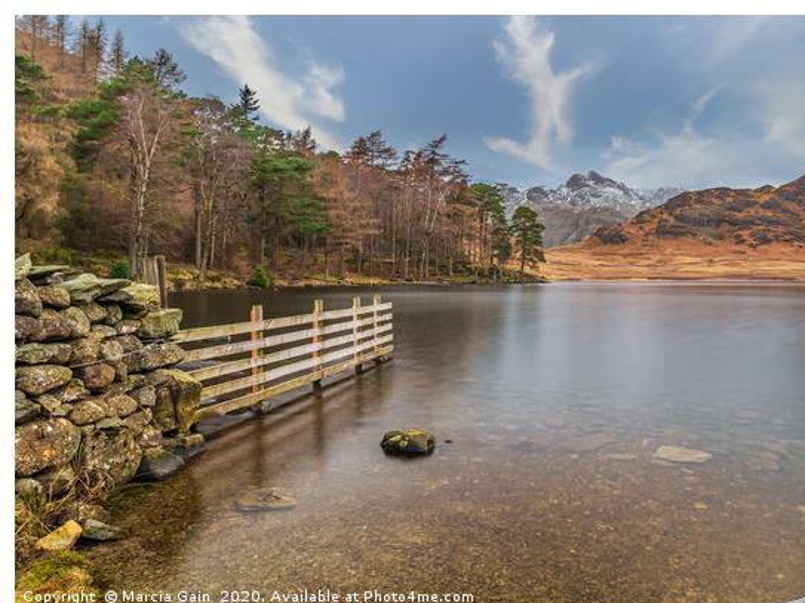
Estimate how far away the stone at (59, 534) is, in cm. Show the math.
Edge pixels: (40, 549), (79, 523)
True span ≈ 35.0 cm
Span in pixels = √((79 − 40)² + (549 − 523)²) = 47 px
Focal length ≈ 510 px
Depth = focal length × true span ÷ span in pixels = 510 × 35.0 ÷ 47 = 379.8 cm
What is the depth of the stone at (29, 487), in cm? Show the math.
Edge pixels: (15, 487), (43, 486)
True span ≈ 21.4 cm
Span in pixels = √((43 − 15)² + (487 − 486)²) = 28 px
Depth = focal length × true span ÷ span in pixels = 510 × 21.4 ÷ 28 = 389.8 cm
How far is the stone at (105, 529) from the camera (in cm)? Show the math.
Edge pixels: (81, 525), (125, 533)
True span ≈ 34.9 cm
Span in pixels = √((125 − 81)² + (533 − 525)²) = 45 px
Depth = focal length × true span ÷ span in pixels = 510 × 34.9 ÷ 45 = 395.5 cm
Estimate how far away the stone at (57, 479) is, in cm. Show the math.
Edge pixels: (41, 488), (75, 473)
True span ≈ 30.0 cm
Span in pixels = √((75 − 41)² + (488 − 473)²) = 37 px
Depth = focal length × true span ÷ span in pixels = 510 × 30.0 ÷ 37 = 413.5 cm
